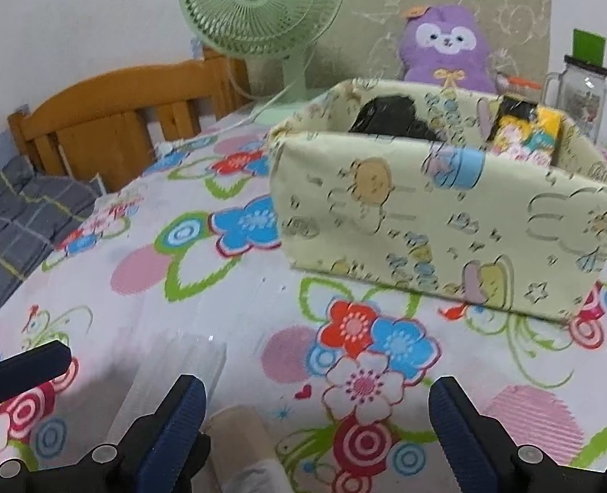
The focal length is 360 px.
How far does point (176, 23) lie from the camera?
626 mm

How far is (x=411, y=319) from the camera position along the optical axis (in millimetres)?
200

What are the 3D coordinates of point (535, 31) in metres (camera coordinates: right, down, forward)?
(0.383, -0.382, 0.431)

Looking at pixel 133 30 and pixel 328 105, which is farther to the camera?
pixel 133 30

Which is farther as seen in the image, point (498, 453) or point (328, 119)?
point (328, 119)

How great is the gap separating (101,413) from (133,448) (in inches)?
5.27

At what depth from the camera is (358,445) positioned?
145mm

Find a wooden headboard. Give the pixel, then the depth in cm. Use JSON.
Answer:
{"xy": [116, 122], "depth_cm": 79.7}

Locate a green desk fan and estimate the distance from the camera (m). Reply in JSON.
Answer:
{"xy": [260, 0], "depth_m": 0.367}

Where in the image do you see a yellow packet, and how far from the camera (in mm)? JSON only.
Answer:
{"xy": [528, 131], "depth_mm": 223}

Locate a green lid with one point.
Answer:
(589, 47)

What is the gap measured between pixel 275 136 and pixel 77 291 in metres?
0.214

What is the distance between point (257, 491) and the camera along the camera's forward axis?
11.7 cm

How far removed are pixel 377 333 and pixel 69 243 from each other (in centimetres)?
32.6

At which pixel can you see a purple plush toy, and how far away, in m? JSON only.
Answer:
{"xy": [444, 46], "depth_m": 0.435}

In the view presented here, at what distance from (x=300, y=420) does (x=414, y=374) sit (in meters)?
0.064

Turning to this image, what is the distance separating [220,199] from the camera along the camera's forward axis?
34.7 centimetres

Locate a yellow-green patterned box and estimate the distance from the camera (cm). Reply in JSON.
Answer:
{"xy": [441, 214], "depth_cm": 17.1}

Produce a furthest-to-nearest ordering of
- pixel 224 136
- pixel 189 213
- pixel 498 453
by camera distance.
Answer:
pixel 224 136 → pixel 189 213 → pixel 498 453

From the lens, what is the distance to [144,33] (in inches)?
25.76

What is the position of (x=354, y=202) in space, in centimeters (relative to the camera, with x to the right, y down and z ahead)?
(2.6, -2.3, 18.4)

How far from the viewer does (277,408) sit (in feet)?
0.543

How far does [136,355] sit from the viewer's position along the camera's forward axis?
0.201 m
